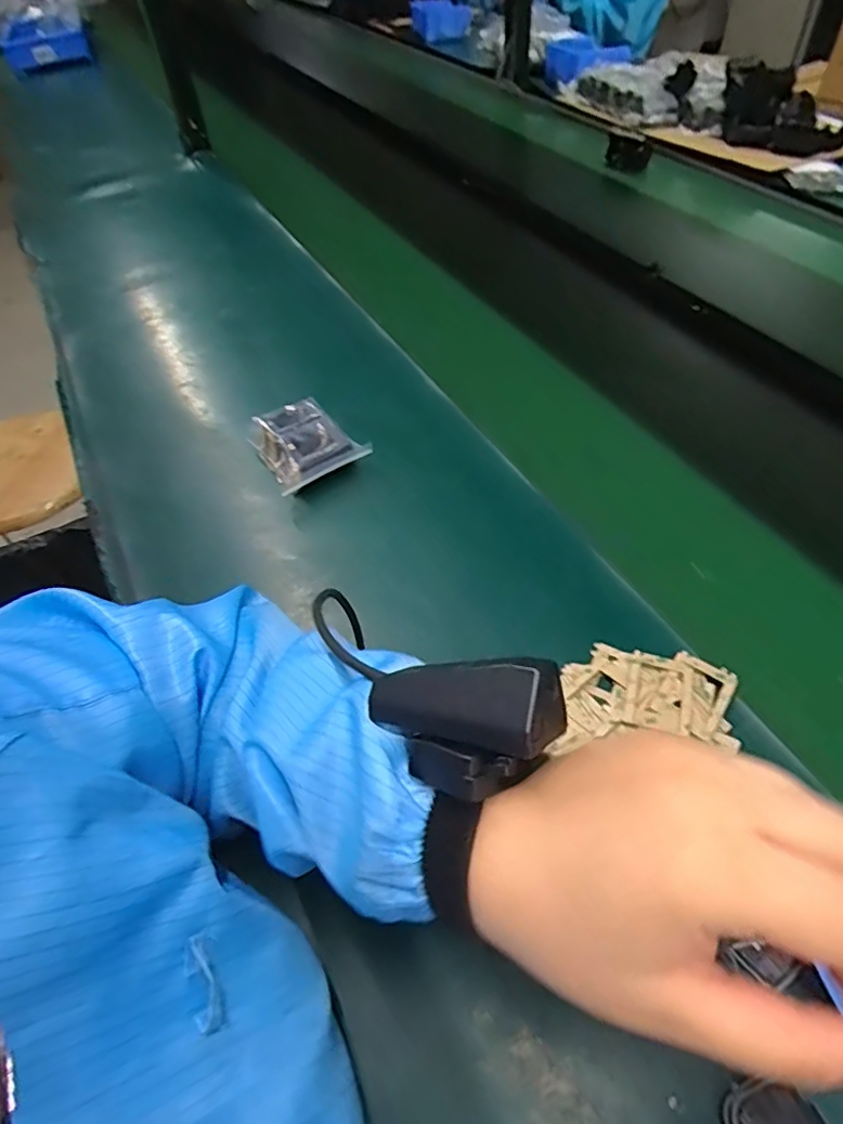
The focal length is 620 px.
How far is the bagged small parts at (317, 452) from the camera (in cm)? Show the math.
Edge pixels: (281, 493), (370, 445)
Real size ≈ 9.6 cm
Size in pixels = √((370 - 281)² + (493 - 445)²) = 101 px
Distance from the camera = focal length · real size / size in pixels = 620 · 9.6 / 101 = 58.9 cm
